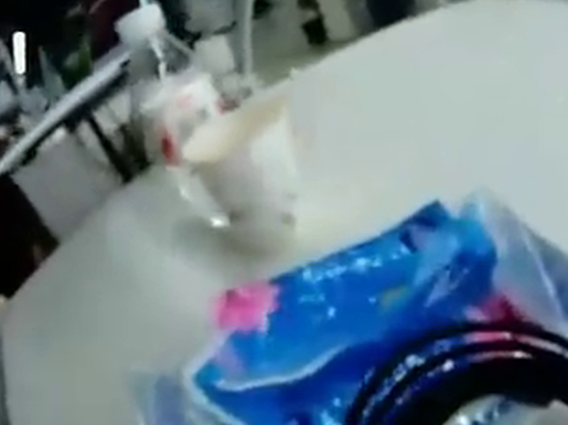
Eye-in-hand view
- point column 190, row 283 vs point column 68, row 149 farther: point column 68, row 149
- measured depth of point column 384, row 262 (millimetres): 180
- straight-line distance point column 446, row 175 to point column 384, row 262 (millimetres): 110
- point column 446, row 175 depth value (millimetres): 256
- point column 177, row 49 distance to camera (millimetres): 259
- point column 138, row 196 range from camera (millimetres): 458
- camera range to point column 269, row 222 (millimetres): 240
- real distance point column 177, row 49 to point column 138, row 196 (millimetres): 239
